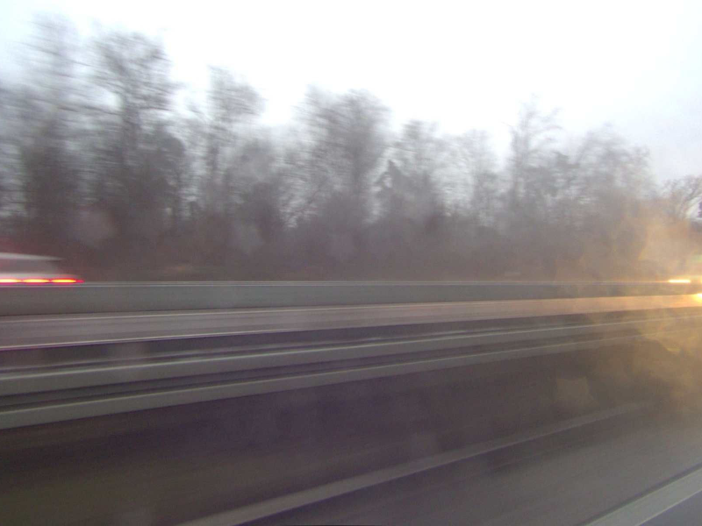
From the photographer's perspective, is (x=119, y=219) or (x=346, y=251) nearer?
(x=119, y=219)

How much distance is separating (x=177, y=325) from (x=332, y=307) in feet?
4.56

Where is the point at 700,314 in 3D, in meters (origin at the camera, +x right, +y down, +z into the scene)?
(6.13, 0.87, 7.80)

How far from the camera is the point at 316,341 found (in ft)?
13.2

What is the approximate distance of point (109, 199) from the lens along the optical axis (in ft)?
29.3

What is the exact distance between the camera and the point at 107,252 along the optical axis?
29.2 ft

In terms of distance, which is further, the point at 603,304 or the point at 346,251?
the point at 346,251

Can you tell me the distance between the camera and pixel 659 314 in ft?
23.3

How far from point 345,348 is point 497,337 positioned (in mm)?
1952

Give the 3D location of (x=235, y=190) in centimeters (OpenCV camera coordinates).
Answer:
(-1008, -611, 3749)

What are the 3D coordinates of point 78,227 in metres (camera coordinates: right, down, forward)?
(-5.64, -0.71, 8.73)

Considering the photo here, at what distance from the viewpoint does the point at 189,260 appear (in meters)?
32.2

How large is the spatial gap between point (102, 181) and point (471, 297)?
7878mm

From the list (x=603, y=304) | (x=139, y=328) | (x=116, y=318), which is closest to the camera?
(x=116, y=318)

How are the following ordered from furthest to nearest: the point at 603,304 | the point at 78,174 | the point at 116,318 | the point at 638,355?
the point at 78,174
the point at 603,304
the point at 638,355
the point at 116,318

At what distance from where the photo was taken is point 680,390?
5.18m

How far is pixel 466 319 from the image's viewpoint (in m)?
5.81

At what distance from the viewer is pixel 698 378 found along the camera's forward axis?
17.2 ft

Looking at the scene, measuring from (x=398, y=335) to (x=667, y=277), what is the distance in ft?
20.0

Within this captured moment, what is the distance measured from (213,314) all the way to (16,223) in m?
7.38

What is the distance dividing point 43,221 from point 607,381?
32.8ft

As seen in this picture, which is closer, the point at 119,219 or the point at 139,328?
the point at 139,328

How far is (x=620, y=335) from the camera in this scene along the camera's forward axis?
6.13m
